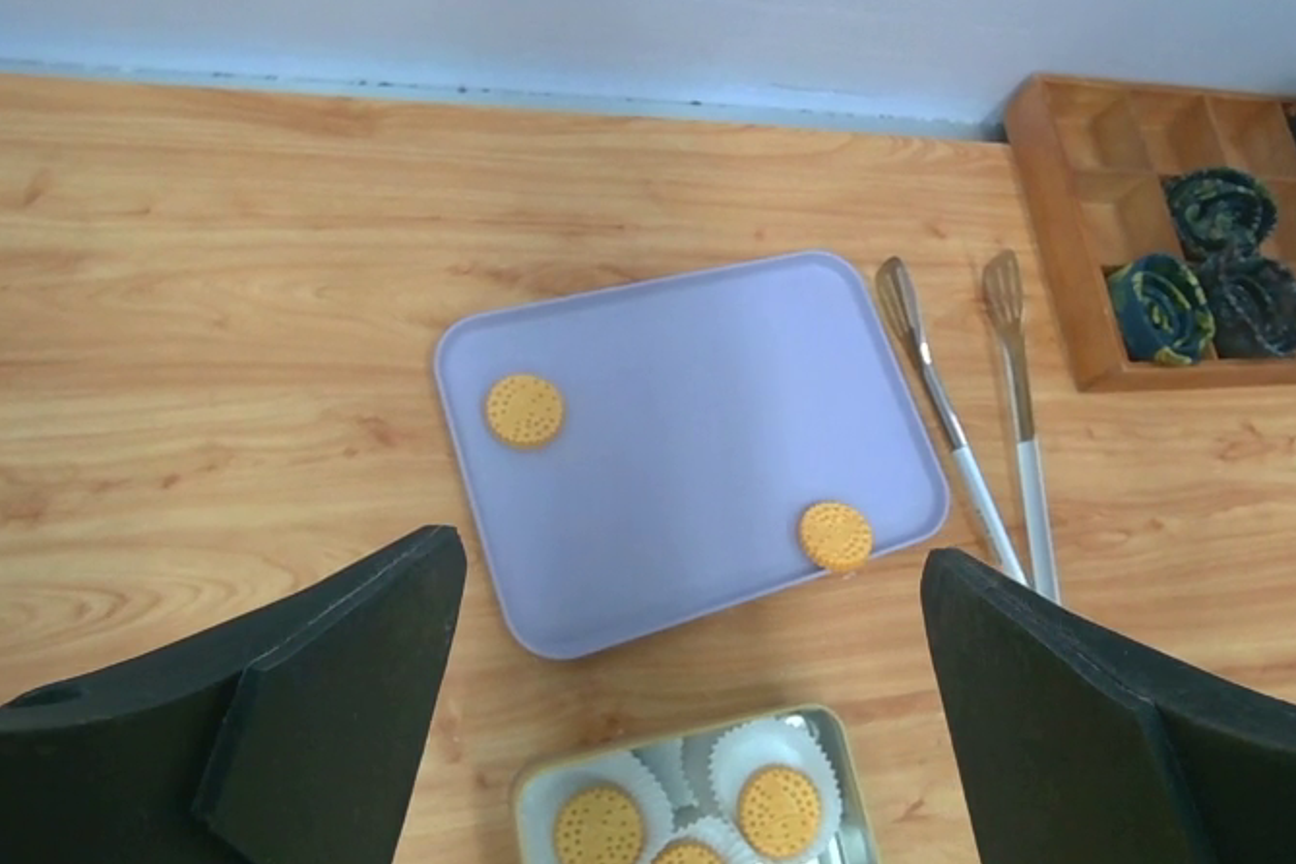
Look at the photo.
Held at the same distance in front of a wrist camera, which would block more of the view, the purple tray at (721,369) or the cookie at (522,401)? the purple tray
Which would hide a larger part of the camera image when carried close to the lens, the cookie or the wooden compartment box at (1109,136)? the wooden compartment box
